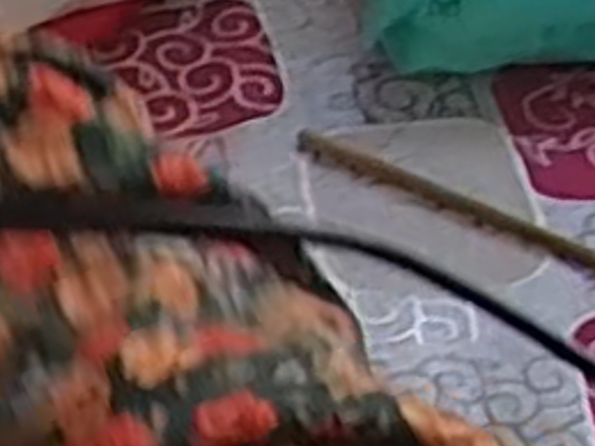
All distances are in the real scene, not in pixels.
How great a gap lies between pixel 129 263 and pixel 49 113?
0.033m

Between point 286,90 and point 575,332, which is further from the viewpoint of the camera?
point 286,90

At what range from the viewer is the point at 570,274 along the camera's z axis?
0.678 metres

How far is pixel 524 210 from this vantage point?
0.698 meters

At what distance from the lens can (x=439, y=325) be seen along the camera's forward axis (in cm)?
65.7

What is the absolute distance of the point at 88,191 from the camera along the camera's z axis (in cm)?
27.6

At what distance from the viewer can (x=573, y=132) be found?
28.98 inches

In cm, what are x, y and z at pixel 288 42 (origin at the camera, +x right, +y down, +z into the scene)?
(-0.5, -9.6, 77.9)

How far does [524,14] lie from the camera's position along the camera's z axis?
0.731 metres

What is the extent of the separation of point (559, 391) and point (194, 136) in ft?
0.722

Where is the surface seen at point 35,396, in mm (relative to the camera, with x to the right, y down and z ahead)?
(-45, 30, 254)

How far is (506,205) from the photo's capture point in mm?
702

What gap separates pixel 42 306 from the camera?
10.44 inches

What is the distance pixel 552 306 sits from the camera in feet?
2.199

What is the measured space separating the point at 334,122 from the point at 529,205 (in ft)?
0.351

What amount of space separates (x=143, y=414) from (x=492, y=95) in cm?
53.5

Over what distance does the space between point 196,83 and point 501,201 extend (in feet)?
0.558

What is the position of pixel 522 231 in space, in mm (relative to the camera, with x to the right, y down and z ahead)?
(104, 3, 692)

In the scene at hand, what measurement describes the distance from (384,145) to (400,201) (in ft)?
0.131
